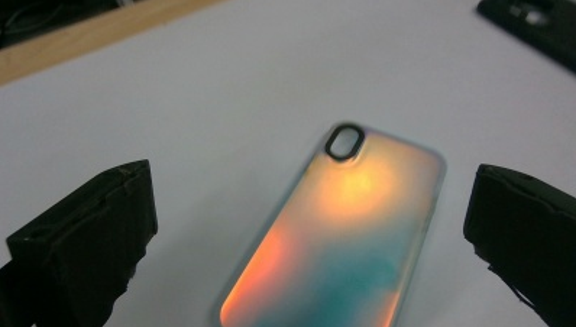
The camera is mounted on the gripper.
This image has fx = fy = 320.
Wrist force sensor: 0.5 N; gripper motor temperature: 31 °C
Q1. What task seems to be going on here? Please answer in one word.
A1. Grasping

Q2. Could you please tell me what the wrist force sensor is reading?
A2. 0.5 N

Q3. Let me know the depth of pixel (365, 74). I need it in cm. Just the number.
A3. 25.0

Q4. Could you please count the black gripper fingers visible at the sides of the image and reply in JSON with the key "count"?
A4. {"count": 2}

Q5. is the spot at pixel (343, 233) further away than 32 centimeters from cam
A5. no

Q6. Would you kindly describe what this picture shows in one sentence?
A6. A shiny, multicoloured phone case lies on a pale surface between two black gripper fingers, with a dark object in the upper right corner.

